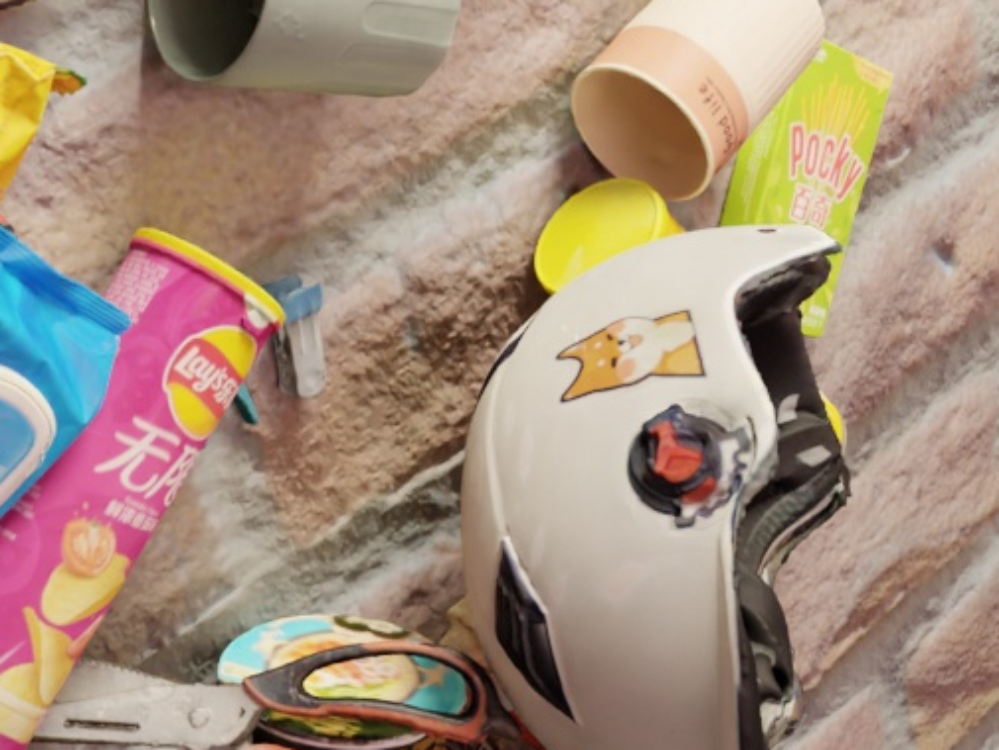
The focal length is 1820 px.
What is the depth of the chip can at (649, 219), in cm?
94.1
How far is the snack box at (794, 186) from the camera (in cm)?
100.2
